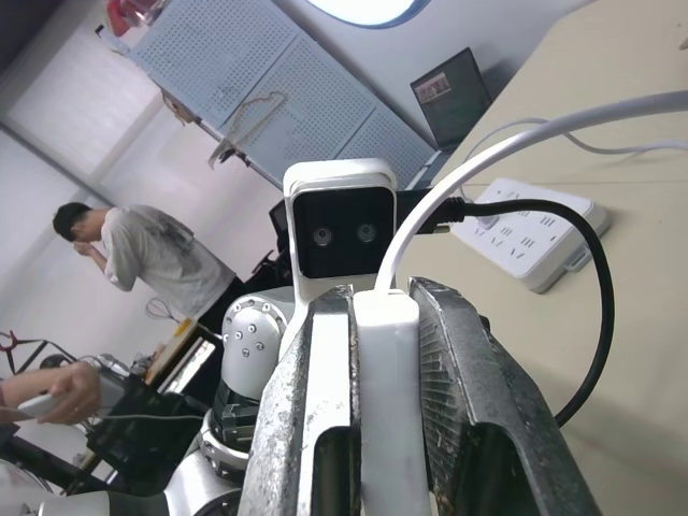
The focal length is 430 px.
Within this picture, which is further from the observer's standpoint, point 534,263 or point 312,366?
point 534,263

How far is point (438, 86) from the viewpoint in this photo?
1.17 metres

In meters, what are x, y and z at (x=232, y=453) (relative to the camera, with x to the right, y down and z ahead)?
(-0.076, 0.142, 0.306)

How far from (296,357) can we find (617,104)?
0.08 metres

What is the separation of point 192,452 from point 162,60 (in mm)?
1502

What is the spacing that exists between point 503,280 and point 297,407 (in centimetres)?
38.8

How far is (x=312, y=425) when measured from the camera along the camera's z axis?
0.195ft

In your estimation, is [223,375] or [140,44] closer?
[223,375]

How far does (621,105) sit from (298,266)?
0.402 feet

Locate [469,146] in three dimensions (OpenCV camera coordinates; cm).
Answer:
(23.3, -19.9, 75.0)

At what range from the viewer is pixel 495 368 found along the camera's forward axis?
0.215 feet

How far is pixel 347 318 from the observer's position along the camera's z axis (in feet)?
0.26

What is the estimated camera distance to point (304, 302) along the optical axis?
0.611 ft

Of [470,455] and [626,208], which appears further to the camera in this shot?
[626,208]

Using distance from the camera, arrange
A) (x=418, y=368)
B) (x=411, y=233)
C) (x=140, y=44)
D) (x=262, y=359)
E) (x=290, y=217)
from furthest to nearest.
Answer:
(x=140, y=44) > (x=262, y=359) > (x=290, y=217) > (x=411, y=233) > (x=418, y=368)

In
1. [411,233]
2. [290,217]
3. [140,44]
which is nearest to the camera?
[411,233]

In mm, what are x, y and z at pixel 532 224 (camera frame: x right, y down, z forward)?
(187, -33, 404)

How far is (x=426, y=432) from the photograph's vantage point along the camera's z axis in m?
0.08

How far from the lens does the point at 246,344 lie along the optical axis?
0.29 m

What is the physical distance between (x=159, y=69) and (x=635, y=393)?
5.400ft

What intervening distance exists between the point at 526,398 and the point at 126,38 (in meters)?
1.79

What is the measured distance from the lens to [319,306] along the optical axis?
0.271 feet

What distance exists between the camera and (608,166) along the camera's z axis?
0.40 metres
